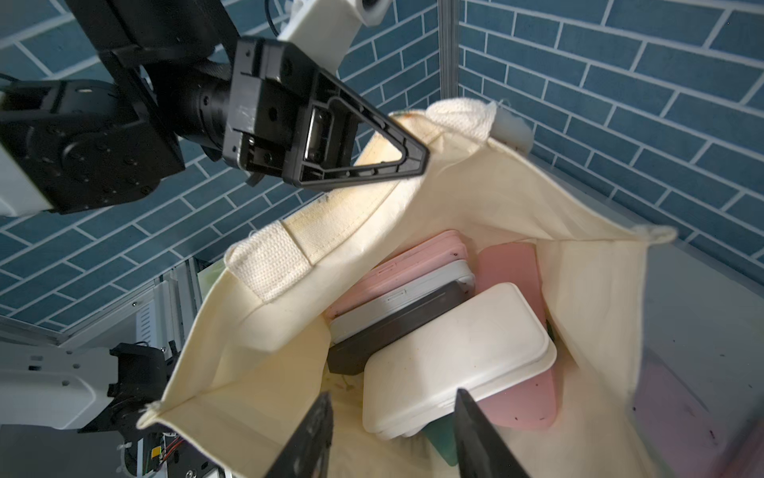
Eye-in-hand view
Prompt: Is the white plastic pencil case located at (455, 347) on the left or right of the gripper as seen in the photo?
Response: right

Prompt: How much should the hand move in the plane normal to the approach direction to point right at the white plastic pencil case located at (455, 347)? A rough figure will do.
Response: right 7 centimeters and down 11 centimeters

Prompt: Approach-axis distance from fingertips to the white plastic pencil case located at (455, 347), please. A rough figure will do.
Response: approximately 13 centimeters

